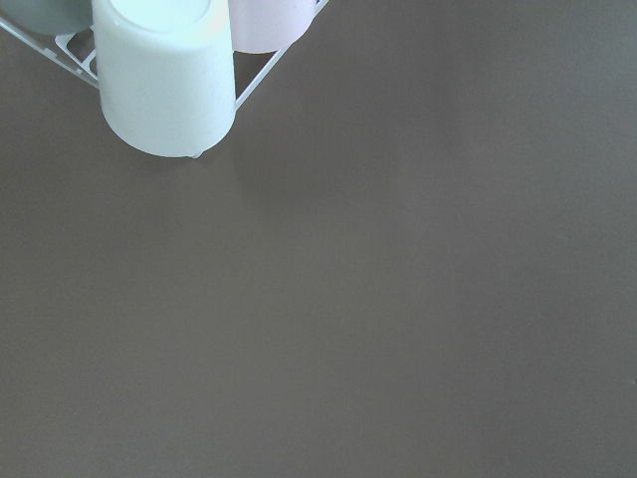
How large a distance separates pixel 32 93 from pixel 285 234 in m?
0.22

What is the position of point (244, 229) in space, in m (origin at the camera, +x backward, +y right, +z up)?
(-0.360, -0.058, 0.010)

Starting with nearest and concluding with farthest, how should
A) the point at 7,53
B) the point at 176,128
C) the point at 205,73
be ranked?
the point at 205,73 → the point at 176,128 → the point at 7,53

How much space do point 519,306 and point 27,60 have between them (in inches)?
16.70

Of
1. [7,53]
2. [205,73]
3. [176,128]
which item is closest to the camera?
[205,73]

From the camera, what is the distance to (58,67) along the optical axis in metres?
0.35

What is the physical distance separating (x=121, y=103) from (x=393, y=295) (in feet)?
0.77

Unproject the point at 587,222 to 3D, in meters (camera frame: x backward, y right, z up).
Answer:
(-0.367, 0.213, 0.015)

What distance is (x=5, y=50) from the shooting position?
345mm

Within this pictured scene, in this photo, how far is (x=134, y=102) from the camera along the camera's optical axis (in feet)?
0.76

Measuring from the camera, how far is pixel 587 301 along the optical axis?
14.64 inches

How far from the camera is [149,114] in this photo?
0.774ft

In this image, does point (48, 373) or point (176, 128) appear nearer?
point (176, 128)

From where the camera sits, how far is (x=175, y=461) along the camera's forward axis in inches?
14.69

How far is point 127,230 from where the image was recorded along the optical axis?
1.175ft

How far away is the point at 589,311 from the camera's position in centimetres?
37.2

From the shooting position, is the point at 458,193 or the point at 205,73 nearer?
the point at 205,73

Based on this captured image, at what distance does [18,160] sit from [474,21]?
364 mm

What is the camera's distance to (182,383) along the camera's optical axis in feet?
1.21

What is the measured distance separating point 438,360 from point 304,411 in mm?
115

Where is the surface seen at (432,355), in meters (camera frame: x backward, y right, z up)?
(-0.372, 0.091, -0.091)

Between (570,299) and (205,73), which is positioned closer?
(205,73)

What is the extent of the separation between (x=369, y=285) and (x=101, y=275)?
0.689ft
